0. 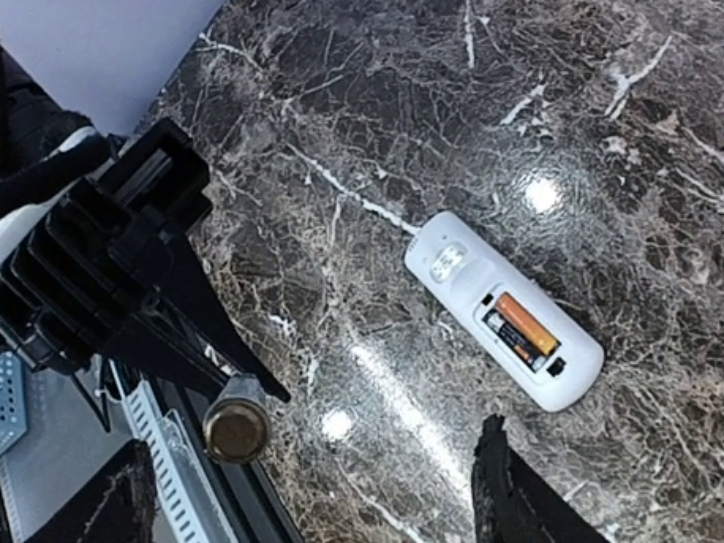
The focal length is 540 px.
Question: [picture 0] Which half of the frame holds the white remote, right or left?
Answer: right

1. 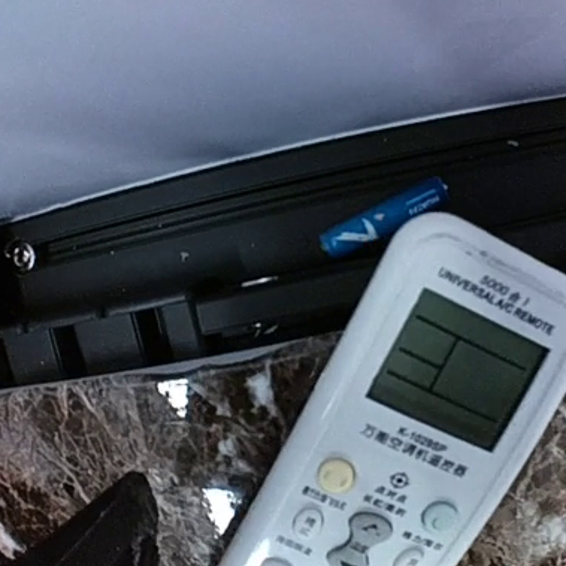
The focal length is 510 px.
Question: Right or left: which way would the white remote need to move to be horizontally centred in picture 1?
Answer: left

